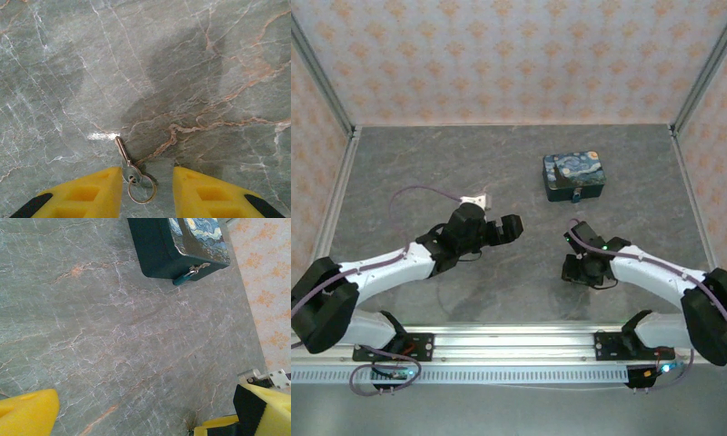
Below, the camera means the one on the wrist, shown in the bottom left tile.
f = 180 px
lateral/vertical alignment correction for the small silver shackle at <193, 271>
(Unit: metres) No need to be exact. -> The move is 0.08 m right and 0.03 m up.
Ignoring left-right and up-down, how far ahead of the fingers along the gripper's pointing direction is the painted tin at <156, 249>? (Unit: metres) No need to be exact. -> 0.21 m along the approach axis.
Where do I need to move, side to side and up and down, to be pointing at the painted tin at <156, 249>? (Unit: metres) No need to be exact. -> That's 0.02 m right and 0.06 m up.
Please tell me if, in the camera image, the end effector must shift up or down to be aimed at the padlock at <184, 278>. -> In the picture, up.
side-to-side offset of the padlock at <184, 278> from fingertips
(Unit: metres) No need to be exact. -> It comes to 0.07 m right.
